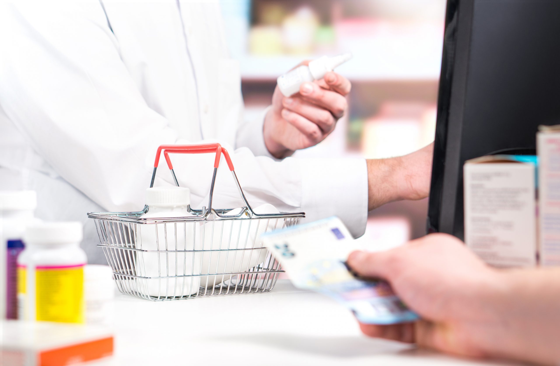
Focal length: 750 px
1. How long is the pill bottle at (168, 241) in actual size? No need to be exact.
Estimated 4 inches.
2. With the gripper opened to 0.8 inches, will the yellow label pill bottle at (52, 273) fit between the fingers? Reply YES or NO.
NO
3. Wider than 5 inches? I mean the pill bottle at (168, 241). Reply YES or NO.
NO
